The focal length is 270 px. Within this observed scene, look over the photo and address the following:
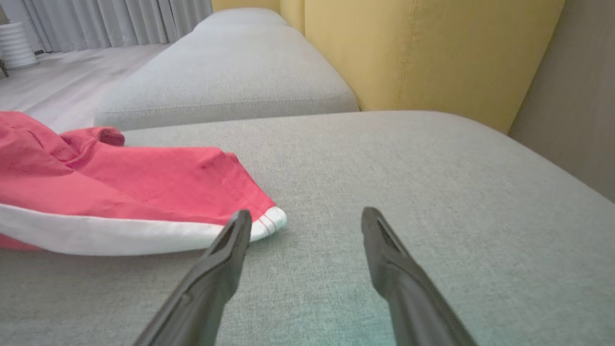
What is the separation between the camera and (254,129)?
337 millimetres

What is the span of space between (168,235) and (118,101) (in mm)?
523

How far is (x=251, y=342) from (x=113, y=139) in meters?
0.26

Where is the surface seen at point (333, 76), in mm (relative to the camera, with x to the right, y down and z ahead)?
(62, -227, 669)

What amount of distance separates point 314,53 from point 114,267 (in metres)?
0.84

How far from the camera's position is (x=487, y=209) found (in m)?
0.21

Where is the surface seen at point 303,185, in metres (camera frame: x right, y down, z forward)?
(-0.004, 0.011, 0.230)

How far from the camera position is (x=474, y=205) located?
21.8cm

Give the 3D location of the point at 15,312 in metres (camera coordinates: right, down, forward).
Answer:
(-0.157, 0.074, 0.131)

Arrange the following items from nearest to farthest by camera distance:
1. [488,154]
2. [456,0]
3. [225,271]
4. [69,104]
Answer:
[225,271]
[488,154]
[456,0]
[69,104]

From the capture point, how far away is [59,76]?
2075 mm

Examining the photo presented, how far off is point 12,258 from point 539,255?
34.5 cm

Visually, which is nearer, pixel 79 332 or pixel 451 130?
pixel 79 332

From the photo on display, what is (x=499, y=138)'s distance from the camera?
35.6cm

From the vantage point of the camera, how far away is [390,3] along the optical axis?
0.50 m

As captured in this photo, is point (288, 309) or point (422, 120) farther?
point (422, 120)

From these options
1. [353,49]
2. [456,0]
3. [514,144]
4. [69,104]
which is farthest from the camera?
[69,104]

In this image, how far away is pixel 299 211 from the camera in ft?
0.67

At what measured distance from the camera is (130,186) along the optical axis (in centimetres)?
19.9

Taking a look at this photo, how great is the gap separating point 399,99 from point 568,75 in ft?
1.02

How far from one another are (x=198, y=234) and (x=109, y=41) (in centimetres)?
391.8

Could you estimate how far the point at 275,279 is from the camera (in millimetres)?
155

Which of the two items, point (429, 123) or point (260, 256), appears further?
point (429, 123)
